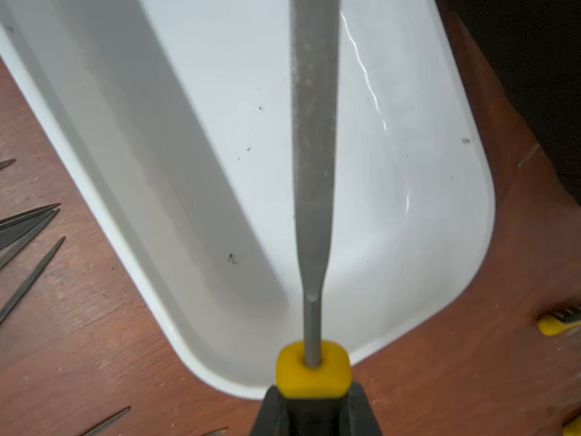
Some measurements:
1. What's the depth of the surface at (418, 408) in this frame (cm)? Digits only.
25.7
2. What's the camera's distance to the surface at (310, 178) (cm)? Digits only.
6.6
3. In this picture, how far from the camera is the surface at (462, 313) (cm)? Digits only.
24.7
